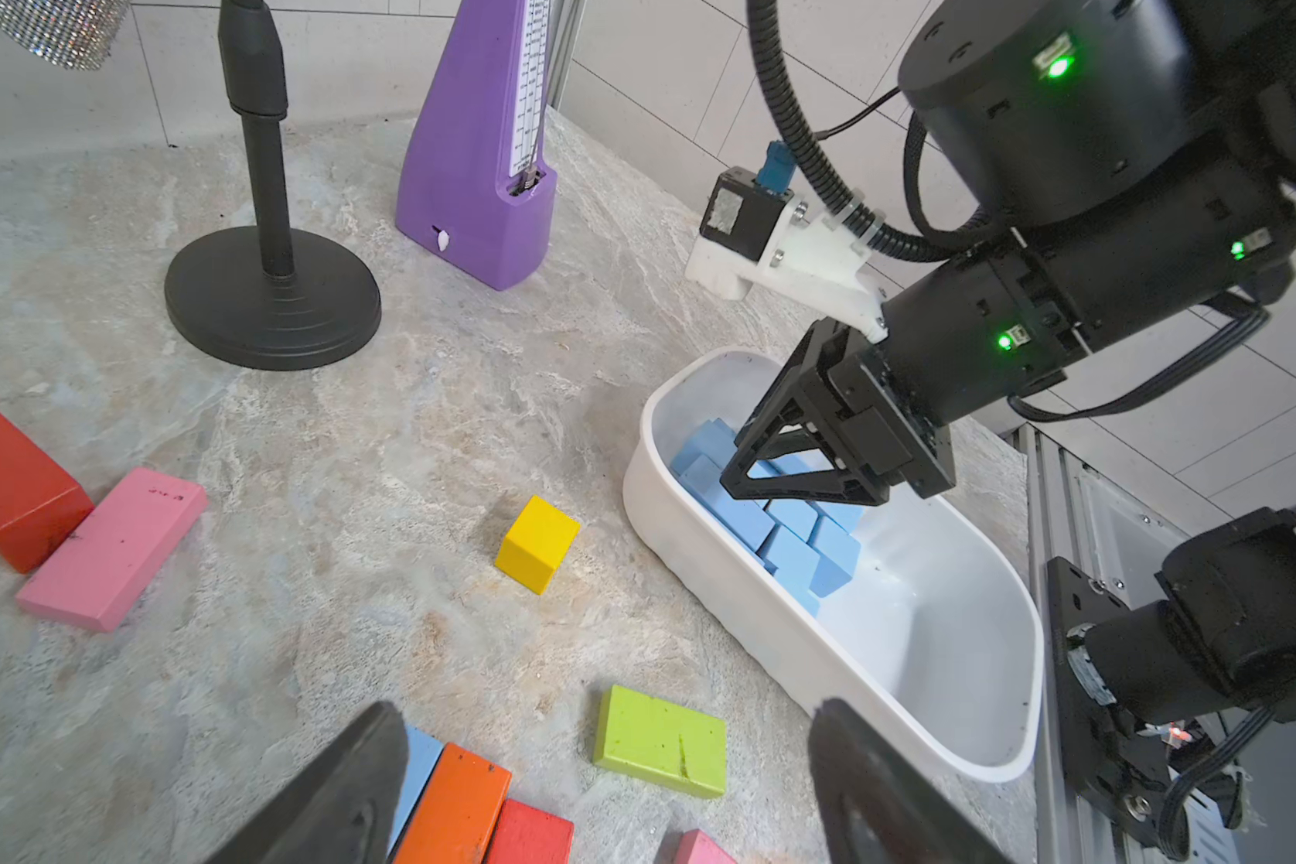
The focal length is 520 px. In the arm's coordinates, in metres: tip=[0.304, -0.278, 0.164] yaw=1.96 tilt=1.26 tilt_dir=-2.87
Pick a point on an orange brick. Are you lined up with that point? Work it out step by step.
Orange brick: pixel (455, 807)
Where the gripper would land if lowered vertically: (488, 836)
Error right in the image ≈ -0.013 m
Error up in the image ≈ 0.008 m
Image right, in the arm's axes = (cos(yaw), sin(yaw)) = (cos(1.96), sin(1.96)) = (-0.379, 0.925)
Image up, in the arm's axes = (-sin(yaw), cos(yaw)) = (-0.925, -0.379)
Move = error right × image right + error up × image up = -0.013 × (-0.379, 0.925) + 0.008 × (-0.925, -0.379) = (-0.002, -0.015) m
New position = tip + move = (0.304, -0.278) + (-0.002, -0.015) = (0.302, -0.293) m
Length of the move = √((-0.002)² + (-0.015)²) = 0.015 m
Lined up (within 0.02 m)? 0.015 < 0.02, so yes
